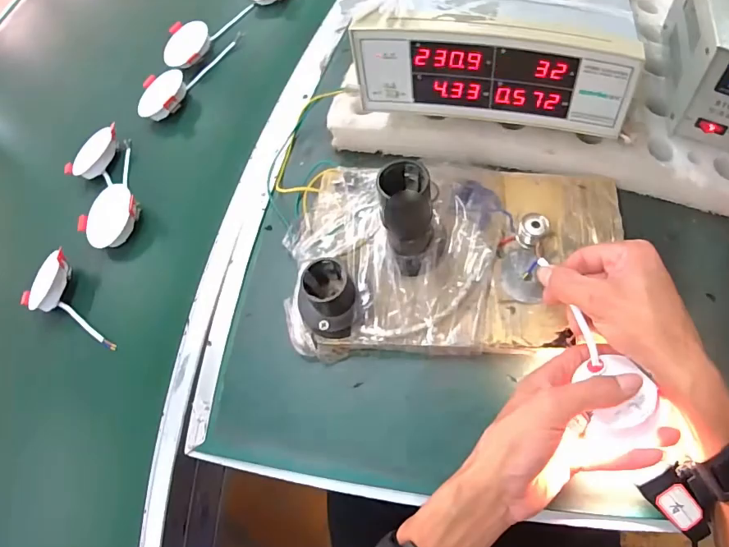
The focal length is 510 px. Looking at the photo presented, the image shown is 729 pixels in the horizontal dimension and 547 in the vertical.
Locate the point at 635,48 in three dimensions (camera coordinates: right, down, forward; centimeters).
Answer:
(18.0, -16.9, 29.7)

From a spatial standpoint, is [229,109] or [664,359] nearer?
[664,359]

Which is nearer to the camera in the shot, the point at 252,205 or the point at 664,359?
the point at 664,359

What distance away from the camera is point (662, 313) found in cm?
28.1

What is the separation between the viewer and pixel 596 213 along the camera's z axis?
0.403m

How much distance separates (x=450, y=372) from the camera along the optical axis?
15.54 inches

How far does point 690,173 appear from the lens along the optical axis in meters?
0.376

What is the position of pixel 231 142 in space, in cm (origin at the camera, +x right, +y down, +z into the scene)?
(-16.1, -15.5, 57.1)

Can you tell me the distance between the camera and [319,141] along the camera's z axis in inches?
20.09

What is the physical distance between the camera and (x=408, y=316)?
0.383m

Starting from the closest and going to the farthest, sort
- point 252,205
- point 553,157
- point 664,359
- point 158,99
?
point 664,359
point 553,157
point 252,205
point 158,99

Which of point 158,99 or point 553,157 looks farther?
point 158,99

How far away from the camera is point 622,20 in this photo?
1.033ft

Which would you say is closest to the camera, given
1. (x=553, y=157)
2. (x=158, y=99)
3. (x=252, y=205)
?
(x=553, y=157)

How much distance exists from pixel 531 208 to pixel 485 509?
255 millimetres

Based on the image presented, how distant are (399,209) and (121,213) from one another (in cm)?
34.7

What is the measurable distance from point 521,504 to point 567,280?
0.531ft

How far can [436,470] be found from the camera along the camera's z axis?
364 mm

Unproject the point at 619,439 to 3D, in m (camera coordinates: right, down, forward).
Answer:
(0.166, 0.108, 0.287)

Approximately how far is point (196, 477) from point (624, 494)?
0.391 m

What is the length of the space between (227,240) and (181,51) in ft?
1.139

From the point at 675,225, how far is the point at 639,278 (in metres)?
0.159

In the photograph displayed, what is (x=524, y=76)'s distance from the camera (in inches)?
13.49
